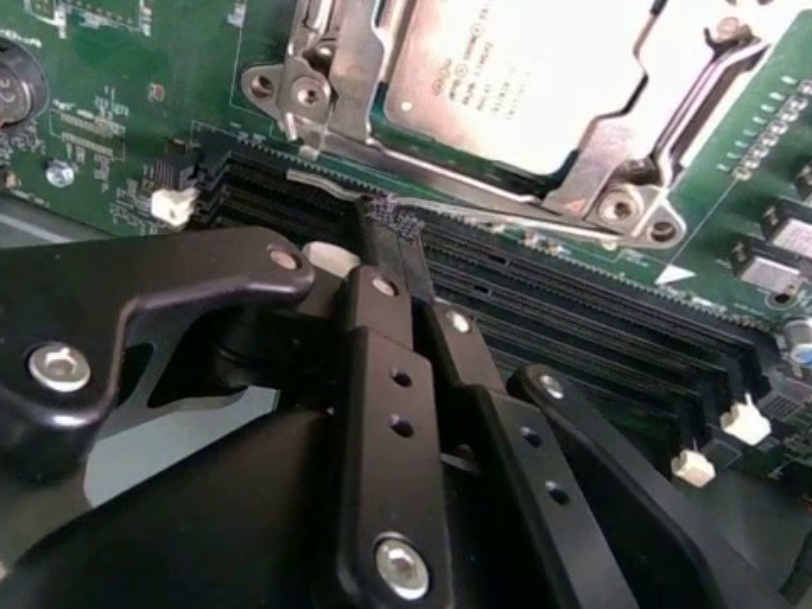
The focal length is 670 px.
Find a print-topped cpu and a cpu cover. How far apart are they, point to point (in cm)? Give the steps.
Print-topped cpu: pixel (519, 36), depth ≈ 12.1 cm
Cpu cover: pixel (350, 32), depth ≈ 13.0 cm
Difference in the image plane ≈ 3.1 cm
Depth difference = 13.0 - 12.1 = 0.9 cm
Straight-line distance = √(difference in the image plane² + depth difference²) = √(3.1² + 0.9²) = 3.2 cm
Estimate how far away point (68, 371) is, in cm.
7.3
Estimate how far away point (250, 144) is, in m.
0.161
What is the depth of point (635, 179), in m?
0.136
